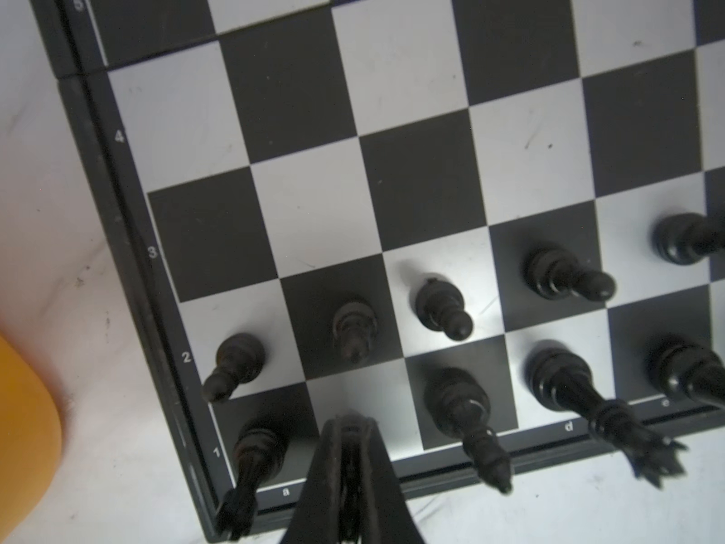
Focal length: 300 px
How far is it from the spot at (x=160, y=495) over to the spot at (x=455, y=432) (millimeters)? Leave out the unit.
133
Estimate the depth separation of the spot at (x=160, y=495) relative to the spot at (x=206, y=163). Use millimeters. Leave out the unit.
40
How far does the camera sit from the spot at (x=455, y=432) (millimeters)? Leave out the unit.
104
Depth to the spot at (x=445, y=182), please. Use millimeters. Leave out the unit.
100
Give the depth of the spot at (x=350, y=204) relative to the camera. Use millimeters. Leave out the unit.
100
Does the gap between the lens and the spot at (x=244, y=21) exceed 50mm? (Y/N)
Y
Give me the depth of the spot at (x=347, y=33). Use millimeters. Leave out the unit.
92
